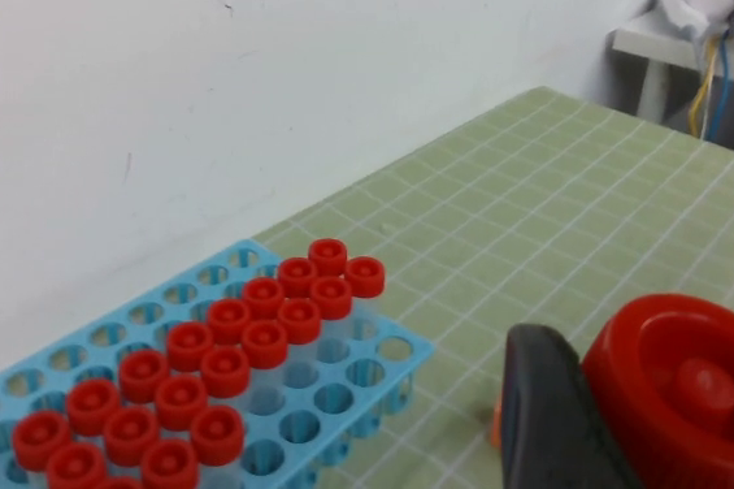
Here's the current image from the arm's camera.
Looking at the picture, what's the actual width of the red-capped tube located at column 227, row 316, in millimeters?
26 millimeters.
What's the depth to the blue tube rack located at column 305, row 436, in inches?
19.8 inches.
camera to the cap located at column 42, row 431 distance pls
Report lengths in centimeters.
45.0 centimeters.
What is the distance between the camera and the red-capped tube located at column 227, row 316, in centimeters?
49.8 centimeters.
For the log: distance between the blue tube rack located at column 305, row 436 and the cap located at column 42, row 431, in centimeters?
15.6 centimeters.
